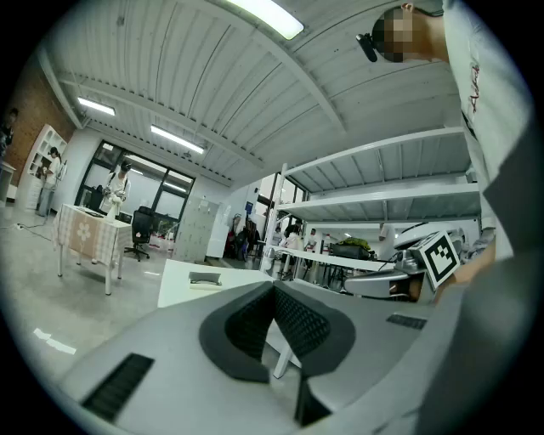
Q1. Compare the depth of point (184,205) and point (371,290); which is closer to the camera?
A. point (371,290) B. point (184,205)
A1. A

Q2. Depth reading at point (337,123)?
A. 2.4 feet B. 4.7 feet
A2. B

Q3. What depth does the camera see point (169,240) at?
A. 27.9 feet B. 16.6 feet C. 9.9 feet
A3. C

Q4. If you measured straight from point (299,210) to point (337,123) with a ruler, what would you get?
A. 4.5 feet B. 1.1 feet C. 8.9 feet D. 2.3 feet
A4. A

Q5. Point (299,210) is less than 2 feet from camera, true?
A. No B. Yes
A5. A

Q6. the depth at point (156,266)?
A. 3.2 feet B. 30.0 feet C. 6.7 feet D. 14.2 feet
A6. C

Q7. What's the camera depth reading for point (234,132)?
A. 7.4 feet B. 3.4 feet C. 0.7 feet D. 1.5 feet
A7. A

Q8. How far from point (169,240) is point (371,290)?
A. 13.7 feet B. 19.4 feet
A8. A

